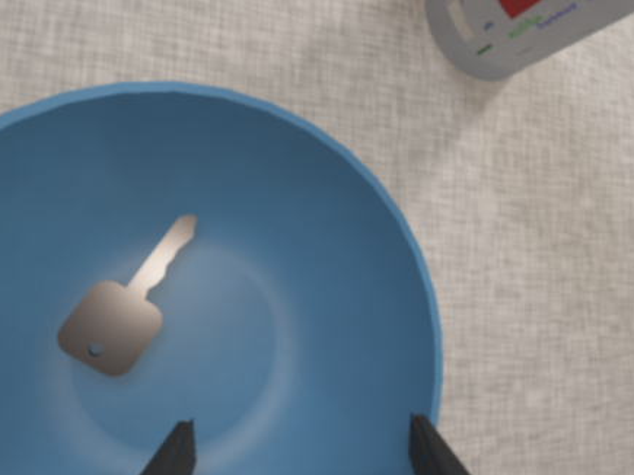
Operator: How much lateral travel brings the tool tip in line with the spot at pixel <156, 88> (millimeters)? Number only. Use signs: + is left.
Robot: 39
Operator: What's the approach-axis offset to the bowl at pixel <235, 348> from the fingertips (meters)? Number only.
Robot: 0.028
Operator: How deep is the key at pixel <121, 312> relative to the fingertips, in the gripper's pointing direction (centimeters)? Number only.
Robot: 1.7
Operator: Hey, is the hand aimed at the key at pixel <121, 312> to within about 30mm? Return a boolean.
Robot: false
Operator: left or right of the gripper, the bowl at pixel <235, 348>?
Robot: left
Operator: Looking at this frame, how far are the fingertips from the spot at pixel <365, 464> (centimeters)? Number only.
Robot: 2.7
